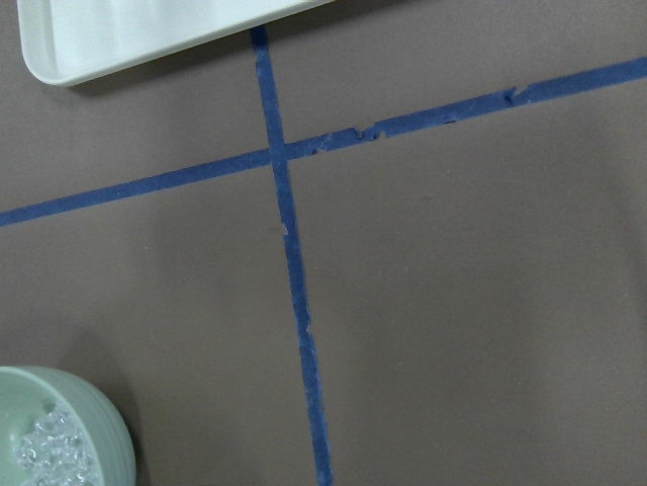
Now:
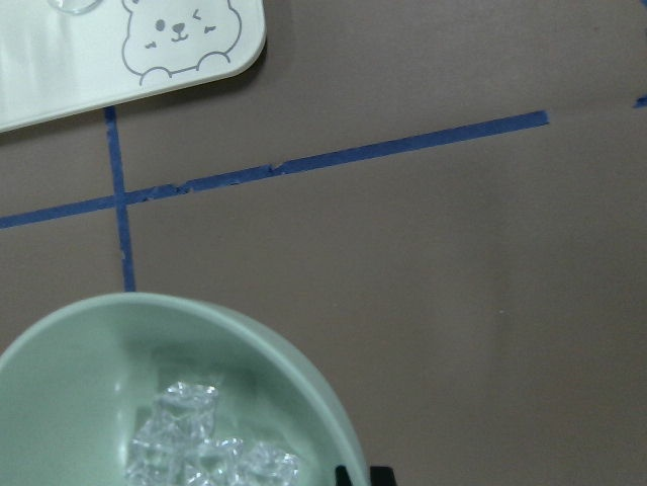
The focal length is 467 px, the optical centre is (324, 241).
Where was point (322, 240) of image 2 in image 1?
[597, 198]
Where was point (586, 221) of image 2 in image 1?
out of view
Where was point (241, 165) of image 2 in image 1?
[459, 95]
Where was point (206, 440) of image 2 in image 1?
out of view
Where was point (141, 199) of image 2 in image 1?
[308, 152]
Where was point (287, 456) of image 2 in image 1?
out of view
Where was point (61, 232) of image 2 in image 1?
[195, 201]
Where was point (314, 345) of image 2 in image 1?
[587, 355]
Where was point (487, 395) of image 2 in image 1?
out of view
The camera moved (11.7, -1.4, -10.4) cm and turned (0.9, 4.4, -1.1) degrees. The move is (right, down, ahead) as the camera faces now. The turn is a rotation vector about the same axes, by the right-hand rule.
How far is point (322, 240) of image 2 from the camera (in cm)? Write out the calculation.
Match in image 1: (597, 198)
Lens distortion: small
With the camera's turn undone = (597, 198) rotated by (-0.9, -4.4, 1.1) degrees = (551, 212)
Parallax in x = 551 - 322 = 229 px
Pixels from centre = 551 - 324 = 227 px
Depth = (focal length * move right - pixels from centre * move ahead) / parallax = (467 * 11.7 - 227 * (-10.4)) / 229 = (5463.9 - (-2360.8)) / 229 = 7824.7 / 229 = 34.2 cm
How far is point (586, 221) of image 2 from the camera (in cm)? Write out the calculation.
Match in image 1: out of view, so can't triangulate
Depth by eye ≈ 30.6 cm
